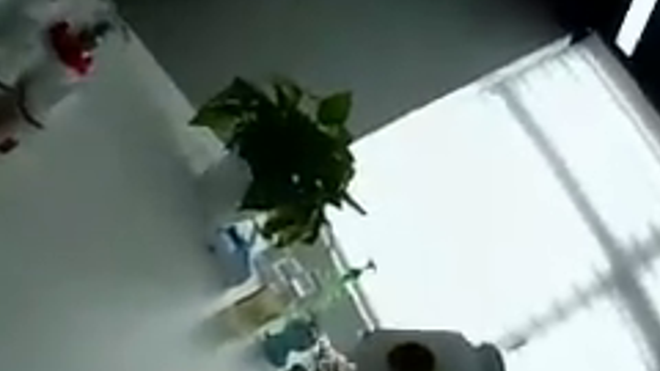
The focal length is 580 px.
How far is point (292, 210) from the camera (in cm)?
119.9
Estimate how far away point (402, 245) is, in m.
2.591
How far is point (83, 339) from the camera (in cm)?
45.5
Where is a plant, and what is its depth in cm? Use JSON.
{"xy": [290, 133], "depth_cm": 117.9}
